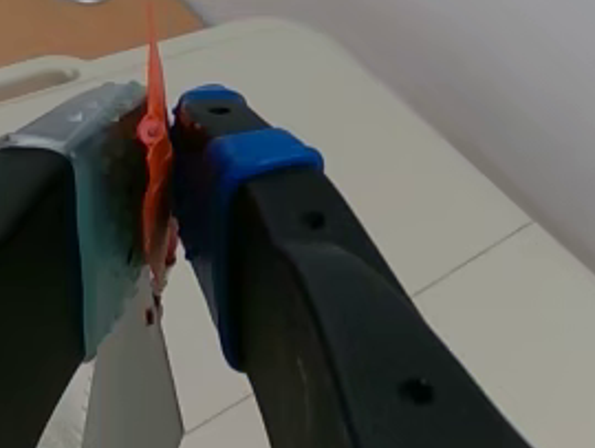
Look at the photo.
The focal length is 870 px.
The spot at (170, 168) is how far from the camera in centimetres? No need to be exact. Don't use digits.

twelve centimetres

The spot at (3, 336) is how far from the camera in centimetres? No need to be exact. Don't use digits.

nine centimetres

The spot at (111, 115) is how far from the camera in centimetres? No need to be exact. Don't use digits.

eleven centimetres

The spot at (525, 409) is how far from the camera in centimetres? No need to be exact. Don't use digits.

fifty-three centimetres

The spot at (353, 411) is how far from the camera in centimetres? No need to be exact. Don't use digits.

seven centimetres

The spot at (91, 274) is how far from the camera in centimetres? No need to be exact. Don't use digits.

eleven centimetres

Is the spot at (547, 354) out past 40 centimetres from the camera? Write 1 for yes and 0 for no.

1

